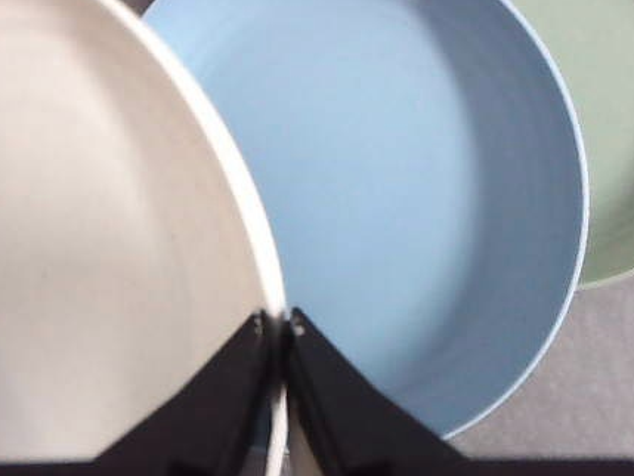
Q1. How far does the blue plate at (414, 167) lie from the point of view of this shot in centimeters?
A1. approximately 26.0 cm

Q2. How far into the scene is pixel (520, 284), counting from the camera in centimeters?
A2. approximately 23.8 cm

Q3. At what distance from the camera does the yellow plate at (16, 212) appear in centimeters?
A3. approximately 18.2 cm

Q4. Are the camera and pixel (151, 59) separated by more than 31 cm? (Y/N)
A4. N

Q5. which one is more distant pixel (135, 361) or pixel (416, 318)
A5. pixel (416, 318)

